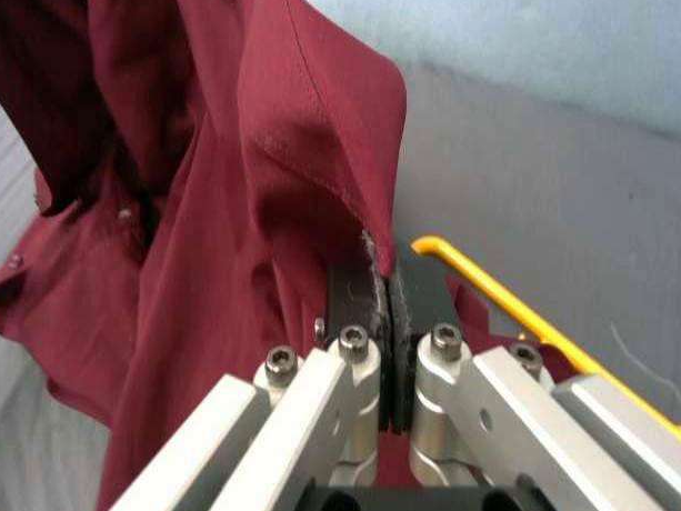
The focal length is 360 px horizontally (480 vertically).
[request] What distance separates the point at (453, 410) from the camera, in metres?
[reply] I'd estimate 0.086 metres.
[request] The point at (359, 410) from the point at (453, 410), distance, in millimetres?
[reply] Roughly 23 millimetres.
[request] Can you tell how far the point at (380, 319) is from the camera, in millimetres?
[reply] 100 millimetres.
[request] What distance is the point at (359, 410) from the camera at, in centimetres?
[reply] It's roughly 8.9 centimetres from the lens.
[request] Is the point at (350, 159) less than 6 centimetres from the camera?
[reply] no
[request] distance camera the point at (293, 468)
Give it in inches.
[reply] 2.4 inches.
